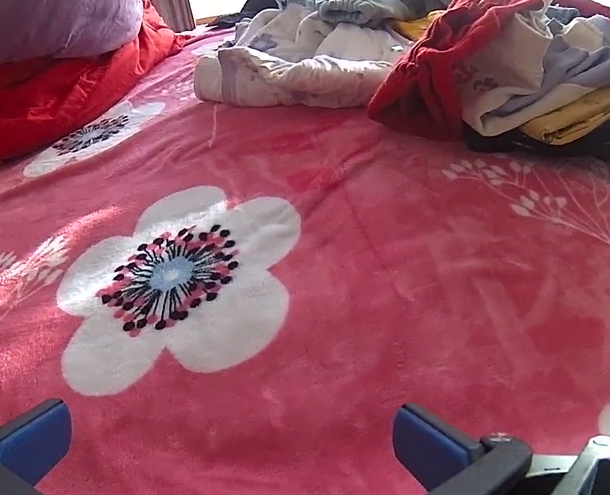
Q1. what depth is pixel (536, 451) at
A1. Roughly 24.3 centimeters from the viewpoint.

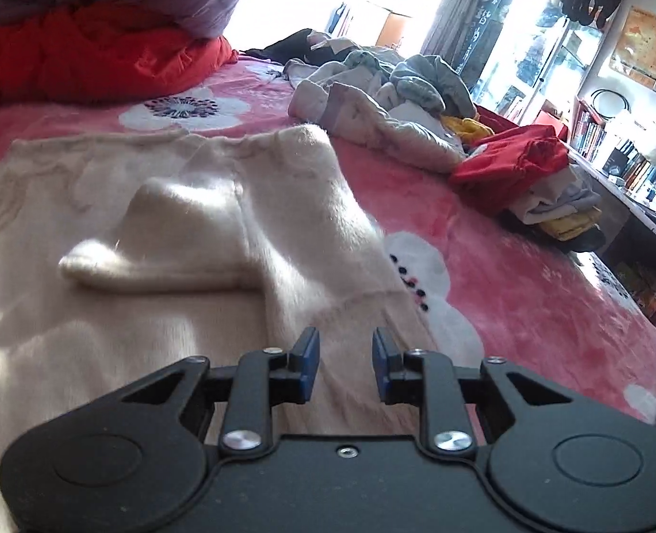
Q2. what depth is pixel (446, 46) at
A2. Roughly 191.9 centimeters from the viewpoint.

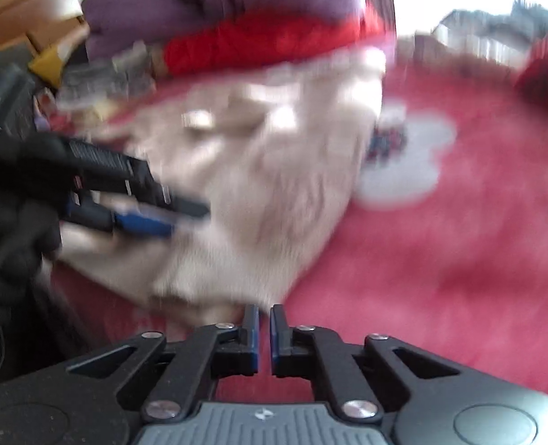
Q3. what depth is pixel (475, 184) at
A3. Roughly 27.1 centimeters from the viewpoint.

